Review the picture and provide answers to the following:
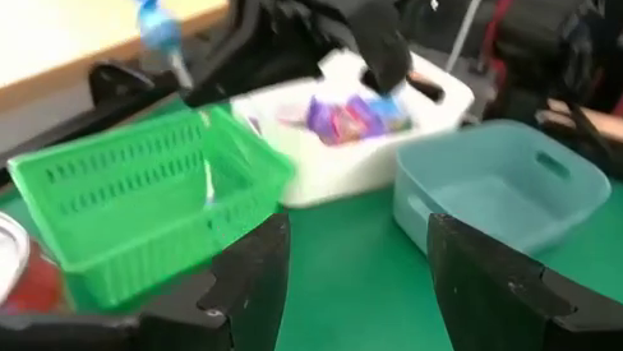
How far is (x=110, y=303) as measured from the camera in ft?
0.799

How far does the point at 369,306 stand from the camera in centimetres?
27.2

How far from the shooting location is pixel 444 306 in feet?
0.310

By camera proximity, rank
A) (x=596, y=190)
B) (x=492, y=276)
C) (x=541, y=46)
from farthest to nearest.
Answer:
(x=541, y=46), (x=596, y=190), (x=492, y=276)

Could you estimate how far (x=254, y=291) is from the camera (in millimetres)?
69

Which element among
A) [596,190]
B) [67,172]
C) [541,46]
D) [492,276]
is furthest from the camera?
[541,46]

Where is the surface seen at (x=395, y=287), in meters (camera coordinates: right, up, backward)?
(0.057, -0.077, -0.287)

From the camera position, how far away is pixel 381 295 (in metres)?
0.280

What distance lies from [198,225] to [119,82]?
0.267m

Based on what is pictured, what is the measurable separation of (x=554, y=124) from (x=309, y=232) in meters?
0.313

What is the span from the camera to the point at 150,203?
32.3cm

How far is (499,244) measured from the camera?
0.085 metres

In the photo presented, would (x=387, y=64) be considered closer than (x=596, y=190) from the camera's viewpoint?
Yes

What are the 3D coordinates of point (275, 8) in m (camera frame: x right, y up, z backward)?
(-0.019, 0.087, -0.211)

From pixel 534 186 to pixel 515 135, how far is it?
48 millimetres

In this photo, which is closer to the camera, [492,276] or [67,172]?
[492,276]

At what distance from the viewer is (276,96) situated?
41.4 cm

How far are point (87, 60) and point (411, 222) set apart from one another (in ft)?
1.366

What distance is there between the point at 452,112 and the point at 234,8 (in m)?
0.227

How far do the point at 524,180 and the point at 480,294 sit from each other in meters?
0.338

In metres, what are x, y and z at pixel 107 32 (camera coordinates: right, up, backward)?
(-0.275, 0.193, -0.544)

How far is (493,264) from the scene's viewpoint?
7.5 centimetres

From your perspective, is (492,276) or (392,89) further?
(392,89)
